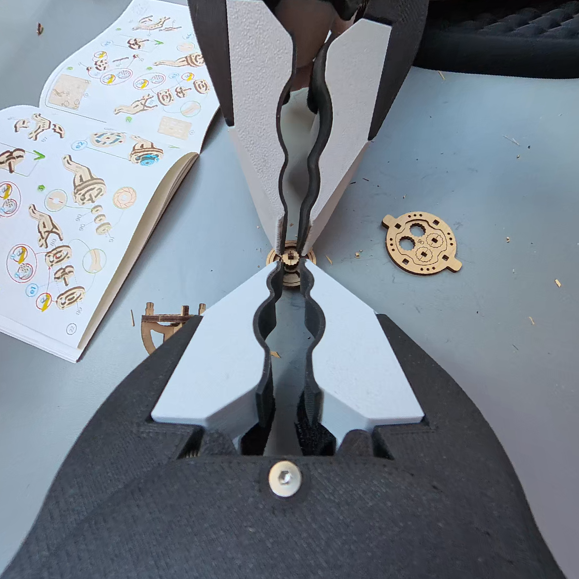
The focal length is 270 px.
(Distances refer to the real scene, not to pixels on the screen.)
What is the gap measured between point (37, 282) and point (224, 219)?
11.6cm

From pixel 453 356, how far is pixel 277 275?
0.345ft

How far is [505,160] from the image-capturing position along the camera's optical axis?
184 mm

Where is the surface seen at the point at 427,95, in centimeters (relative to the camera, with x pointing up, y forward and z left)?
(14.7, 20.5, -10.5)

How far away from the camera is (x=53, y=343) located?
0.515 feet

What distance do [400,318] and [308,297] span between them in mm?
76

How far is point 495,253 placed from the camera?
163 mm

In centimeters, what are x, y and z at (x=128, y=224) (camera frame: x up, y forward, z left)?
(3.9, 16.6, 9.6)

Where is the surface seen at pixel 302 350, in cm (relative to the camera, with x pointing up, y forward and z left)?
(-3.3, 15.1, -0.8)

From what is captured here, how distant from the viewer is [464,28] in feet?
0.651

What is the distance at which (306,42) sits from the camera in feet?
0.440

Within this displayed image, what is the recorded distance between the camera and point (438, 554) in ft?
0.136

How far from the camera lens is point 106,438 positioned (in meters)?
0.061

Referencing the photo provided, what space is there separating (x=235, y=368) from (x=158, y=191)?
0.479ft

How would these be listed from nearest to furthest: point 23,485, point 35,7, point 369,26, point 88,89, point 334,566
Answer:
point 334,566 < point 369,26 < point 23,485 < point 88,89 < point 35,7

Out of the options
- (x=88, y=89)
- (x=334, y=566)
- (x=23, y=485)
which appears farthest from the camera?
(x=88, y=89)

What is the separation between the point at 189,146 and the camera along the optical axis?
197mm

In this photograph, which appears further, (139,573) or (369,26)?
(369,26)

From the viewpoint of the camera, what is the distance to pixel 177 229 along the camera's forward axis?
17.9 cm

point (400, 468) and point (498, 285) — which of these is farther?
point (498, 285)

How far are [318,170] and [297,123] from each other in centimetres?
10.3

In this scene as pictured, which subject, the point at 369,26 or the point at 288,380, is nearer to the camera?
the point at 369,26
